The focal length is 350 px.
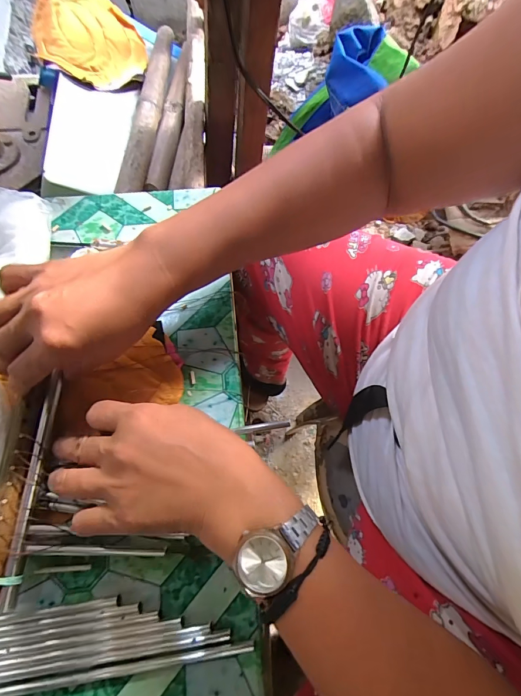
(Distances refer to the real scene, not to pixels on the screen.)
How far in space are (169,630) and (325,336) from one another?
31.4cm

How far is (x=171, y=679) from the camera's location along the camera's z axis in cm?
24.6

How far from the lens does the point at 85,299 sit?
0.236 metres

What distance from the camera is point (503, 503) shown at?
182 mm

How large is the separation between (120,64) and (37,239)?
0.415 metres

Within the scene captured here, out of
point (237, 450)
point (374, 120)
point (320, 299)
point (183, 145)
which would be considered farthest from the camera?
point (183, 145)

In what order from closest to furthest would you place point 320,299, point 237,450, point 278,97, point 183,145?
1. point 237,450
2. point 320,299
3. point 183,145
4. point 278,97

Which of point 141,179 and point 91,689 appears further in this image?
point 141,179

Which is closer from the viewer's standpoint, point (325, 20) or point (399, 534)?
point (399, 534)

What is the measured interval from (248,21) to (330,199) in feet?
1.062

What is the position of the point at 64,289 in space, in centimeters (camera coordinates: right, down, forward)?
(-12.9, -3.9, 23.6)

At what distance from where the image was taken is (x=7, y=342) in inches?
9.59

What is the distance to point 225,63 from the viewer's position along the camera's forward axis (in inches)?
18.50

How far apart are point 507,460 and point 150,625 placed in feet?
0.838

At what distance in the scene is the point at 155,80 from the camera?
0.554 metres

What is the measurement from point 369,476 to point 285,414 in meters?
0.559

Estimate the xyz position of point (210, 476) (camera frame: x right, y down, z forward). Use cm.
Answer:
(-3.0, 7.8, 21.8)

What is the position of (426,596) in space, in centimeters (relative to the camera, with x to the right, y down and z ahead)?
(14.3, 21.4, 30.7)

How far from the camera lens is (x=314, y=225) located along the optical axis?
28.0 centimetres

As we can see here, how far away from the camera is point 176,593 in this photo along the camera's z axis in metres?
0.263

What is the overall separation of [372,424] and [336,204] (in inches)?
8.14

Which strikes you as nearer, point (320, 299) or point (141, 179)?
point (320, 299)

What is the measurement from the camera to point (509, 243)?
195 mm
